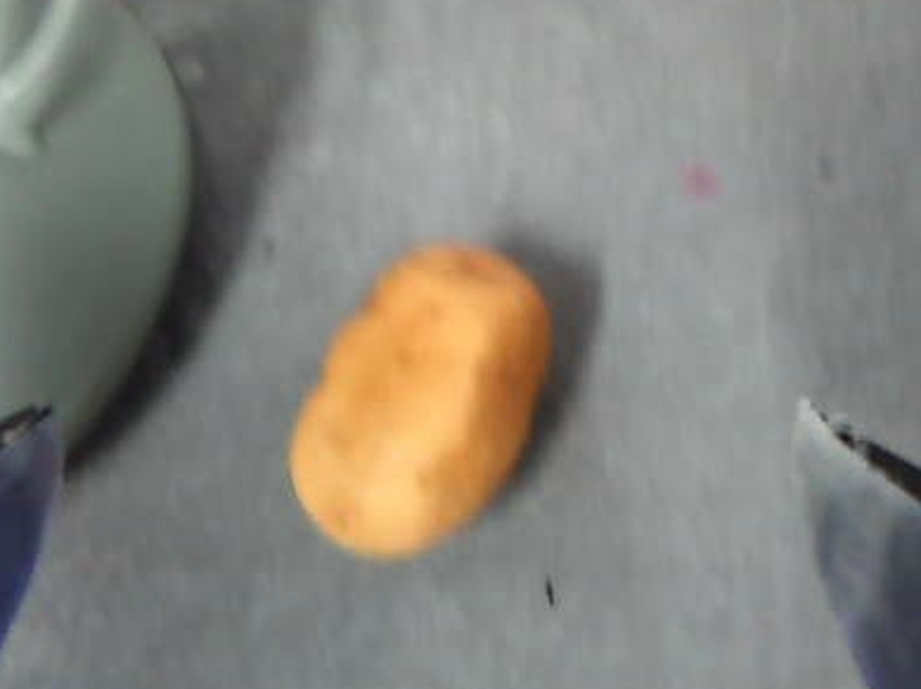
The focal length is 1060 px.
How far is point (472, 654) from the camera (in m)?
0.306
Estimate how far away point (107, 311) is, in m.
0.356
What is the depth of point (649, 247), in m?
0.333
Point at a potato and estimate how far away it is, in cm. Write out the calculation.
Position in the image: (413, 432)
Edges: (353, 551), (496, 254)
Span in the image = √((496 - 353)² + (551 - 254)²) = 330 px
Real span ≈ 9.2 cm
Distance from the camera = focal length · real span / span in the image = 1060 · 9.2 / 330 = 29.6 cm
